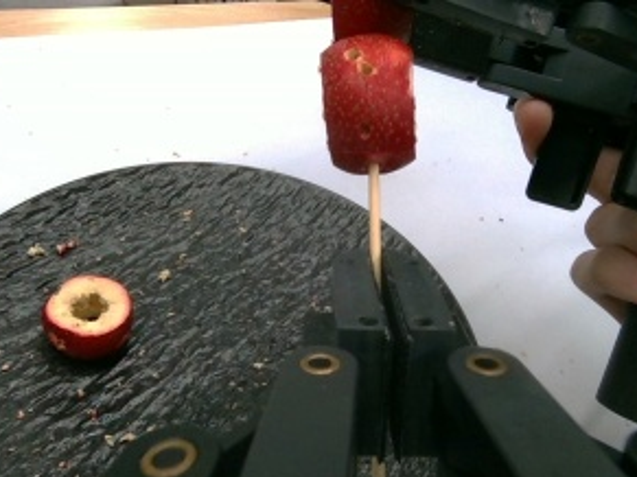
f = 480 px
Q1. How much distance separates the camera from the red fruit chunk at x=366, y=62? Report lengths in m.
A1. Roughly 0.093 m.

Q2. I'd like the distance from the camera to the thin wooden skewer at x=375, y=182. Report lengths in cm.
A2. Roughly 10.3 cm.

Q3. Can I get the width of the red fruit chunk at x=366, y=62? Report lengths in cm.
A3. Roughly 1.8 cm.

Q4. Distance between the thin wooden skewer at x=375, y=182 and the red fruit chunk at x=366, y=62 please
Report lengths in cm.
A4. Roughly 2.4 cm.

